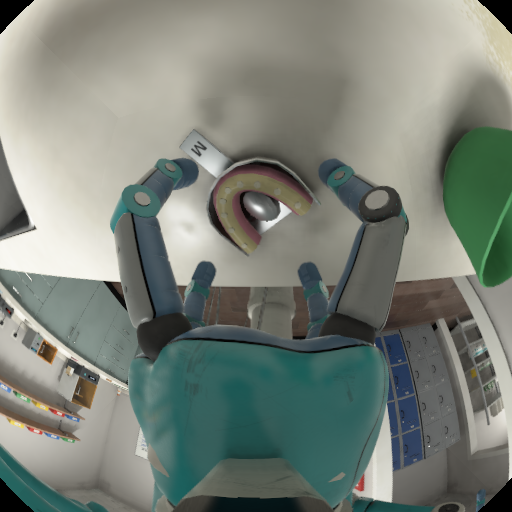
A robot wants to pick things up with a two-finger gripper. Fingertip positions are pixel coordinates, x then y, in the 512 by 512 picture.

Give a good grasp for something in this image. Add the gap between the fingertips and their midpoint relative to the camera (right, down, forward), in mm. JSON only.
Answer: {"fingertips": [[215, 232], [301, 159]], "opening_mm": 90, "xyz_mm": [-2, -42, 145]}

